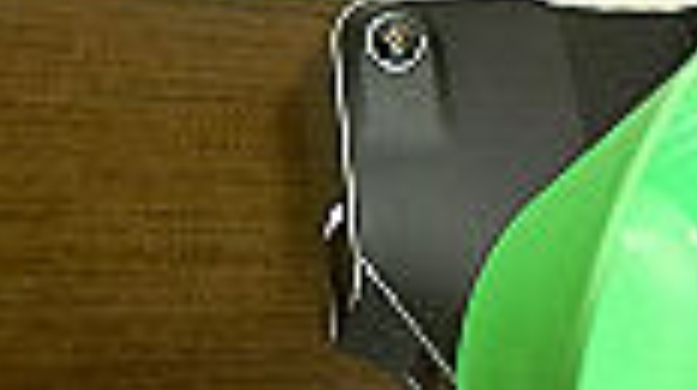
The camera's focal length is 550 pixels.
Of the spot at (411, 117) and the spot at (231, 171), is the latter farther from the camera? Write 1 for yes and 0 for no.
1
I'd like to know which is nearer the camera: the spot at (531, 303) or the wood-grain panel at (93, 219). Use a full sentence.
Of the wood-grain panel at (93, 219) and the spot at (531, 303), the one nearer the lens is the spot at (531, 303).
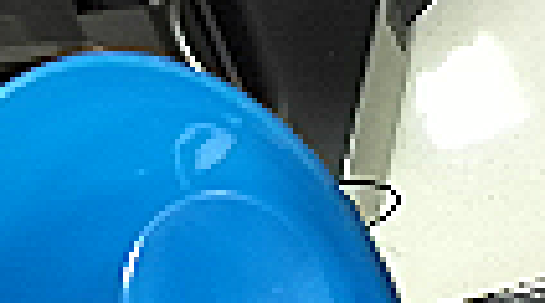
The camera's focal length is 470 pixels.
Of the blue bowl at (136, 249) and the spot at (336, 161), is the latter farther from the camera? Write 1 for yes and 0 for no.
1
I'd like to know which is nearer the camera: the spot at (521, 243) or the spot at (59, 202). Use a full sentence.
Of the spot at (59, 202) and the spot at (521, 243), the one nearer the lens is the spot at (59, 202).
